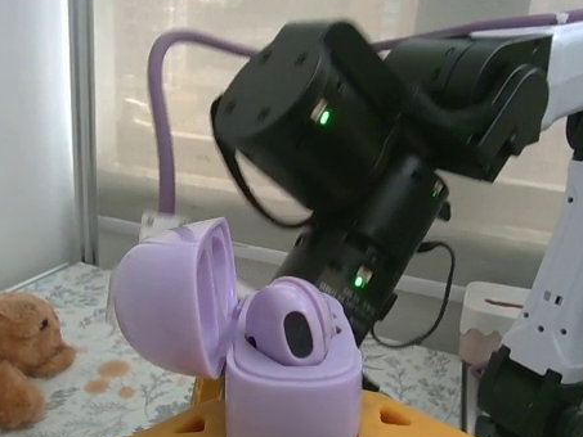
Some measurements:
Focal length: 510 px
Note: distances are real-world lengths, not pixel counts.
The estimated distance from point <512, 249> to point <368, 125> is 68.6 centimeters.
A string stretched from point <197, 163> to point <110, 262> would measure 29.0 centimeters.
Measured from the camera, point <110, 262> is 103.5 centimeters away.
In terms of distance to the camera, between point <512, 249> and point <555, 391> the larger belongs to point <512, 249>.
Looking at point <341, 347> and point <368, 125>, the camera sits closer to point <341, 347>.
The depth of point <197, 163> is 95.2 centimeters.
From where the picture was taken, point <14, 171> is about 84.9 centimeters away.
